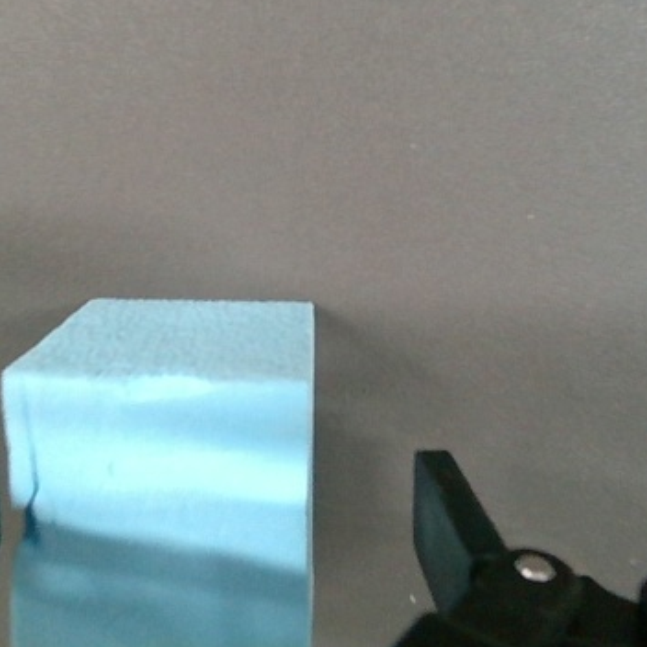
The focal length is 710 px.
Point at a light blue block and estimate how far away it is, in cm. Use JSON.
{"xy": [157, 416], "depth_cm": 12.8}
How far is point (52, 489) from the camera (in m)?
0.13
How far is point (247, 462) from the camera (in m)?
0.13
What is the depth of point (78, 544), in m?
0.13
